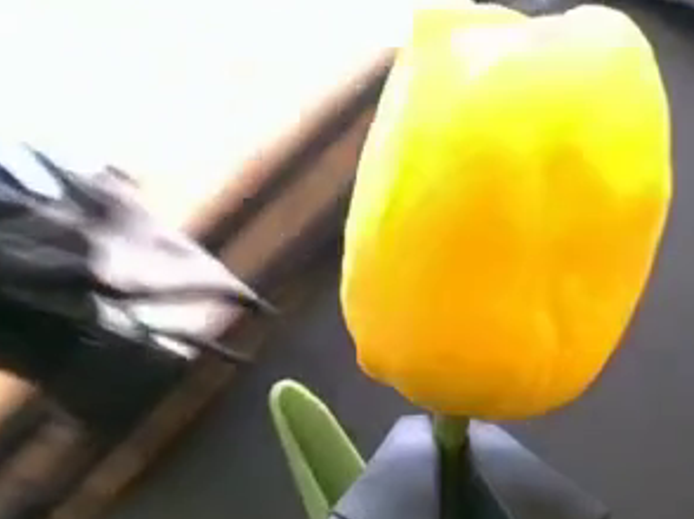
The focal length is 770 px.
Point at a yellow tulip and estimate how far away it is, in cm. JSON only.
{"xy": [508, 211], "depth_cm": 7.9}
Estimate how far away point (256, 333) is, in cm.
41.6
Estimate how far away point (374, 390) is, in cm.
37.4
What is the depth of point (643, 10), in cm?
44.7
